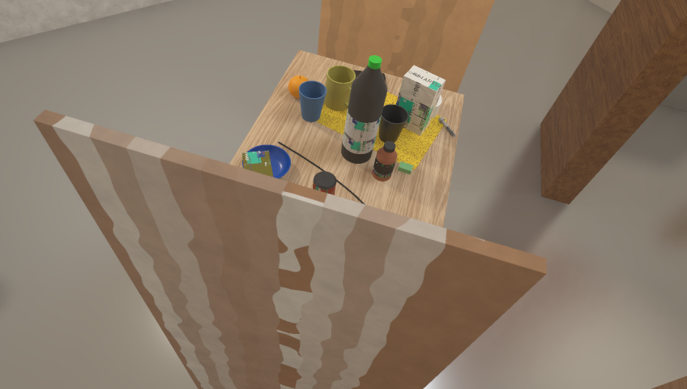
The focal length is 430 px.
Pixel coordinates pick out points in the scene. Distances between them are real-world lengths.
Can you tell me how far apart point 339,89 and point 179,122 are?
57.39 inches

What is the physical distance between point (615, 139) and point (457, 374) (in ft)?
4.20

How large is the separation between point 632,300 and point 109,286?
2362mm

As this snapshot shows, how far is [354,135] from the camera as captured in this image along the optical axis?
111.9cm

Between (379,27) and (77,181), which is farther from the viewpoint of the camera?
(379,27)

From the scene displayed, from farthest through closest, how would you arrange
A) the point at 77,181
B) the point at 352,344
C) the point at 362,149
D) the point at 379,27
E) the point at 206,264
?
the point at 379,27
the point at 362,149
the point at 352,344
the point at 206,264
the point at 77,181

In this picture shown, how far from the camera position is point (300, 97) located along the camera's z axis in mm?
1213

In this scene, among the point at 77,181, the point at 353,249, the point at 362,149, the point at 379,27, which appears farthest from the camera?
the point at 379,27

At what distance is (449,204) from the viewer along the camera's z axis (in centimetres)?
226.8

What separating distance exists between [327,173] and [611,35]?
187.7 cm

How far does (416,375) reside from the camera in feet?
2.65

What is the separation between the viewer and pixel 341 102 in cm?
129.5

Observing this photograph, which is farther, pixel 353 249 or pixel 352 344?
pixel 352 344

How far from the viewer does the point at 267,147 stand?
1166 millimetres

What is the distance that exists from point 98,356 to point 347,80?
1.38 metres

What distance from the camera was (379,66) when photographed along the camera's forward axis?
3.229 feet

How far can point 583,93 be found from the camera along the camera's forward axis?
2.21 meters

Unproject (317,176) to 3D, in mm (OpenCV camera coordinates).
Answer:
(-60, -42, 983)

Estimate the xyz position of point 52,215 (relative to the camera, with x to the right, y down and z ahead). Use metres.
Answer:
(-1.326, 0.094, 1.960)

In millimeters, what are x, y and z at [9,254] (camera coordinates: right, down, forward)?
(-1415, 256, 1823)

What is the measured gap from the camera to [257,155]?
981mm

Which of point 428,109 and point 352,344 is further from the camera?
point 428,109

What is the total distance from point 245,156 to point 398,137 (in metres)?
0.48
